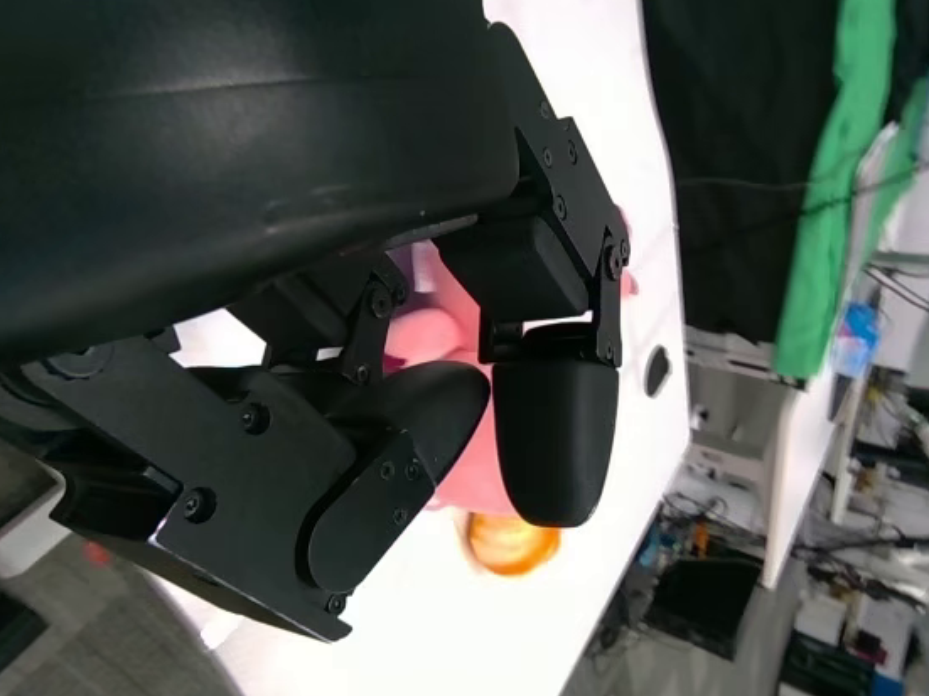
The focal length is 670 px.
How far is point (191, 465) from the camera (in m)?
0.08
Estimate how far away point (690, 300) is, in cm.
109.4
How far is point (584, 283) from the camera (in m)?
0.14
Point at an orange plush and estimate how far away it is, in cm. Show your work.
Location: (513, 543)
Edge pixels: (462, 532), (551, 558)
Apparent span = sqrt((551 - 462)^2 + (558 - 532)^2) = 93 px
Real span ≈ 6.9 cm
Depth = focal length * real span / apparent span = 670 * 6.9 / 93 = 49.7 cm
